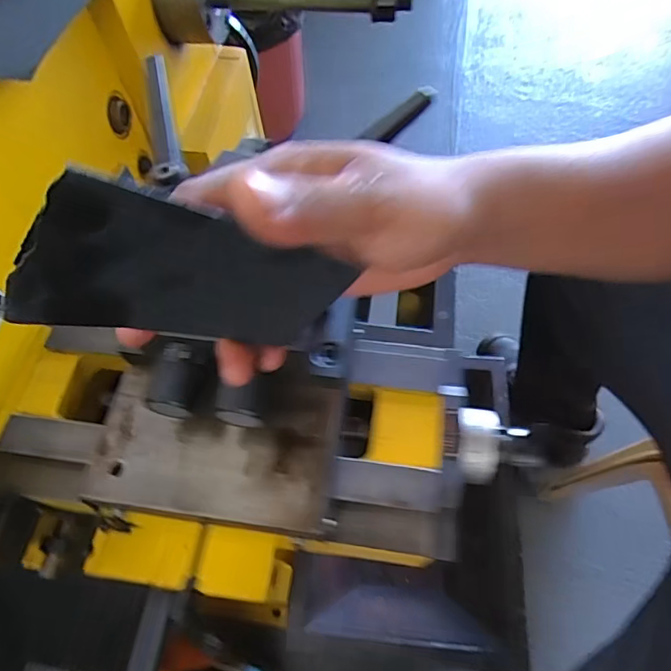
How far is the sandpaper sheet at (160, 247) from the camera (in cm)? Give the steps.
Endpoints: (22, 245), (359, 276)
Actual size ~ 12.9 cm
Size in the image = sqrt((359 - 22)**2 + (276 - 245)**2) = 338 px
Focal length ~ 490 px
Distance from the camera = focal length * actual size / size in the image = 490 * 12.9 / 338 = 18.7 cm
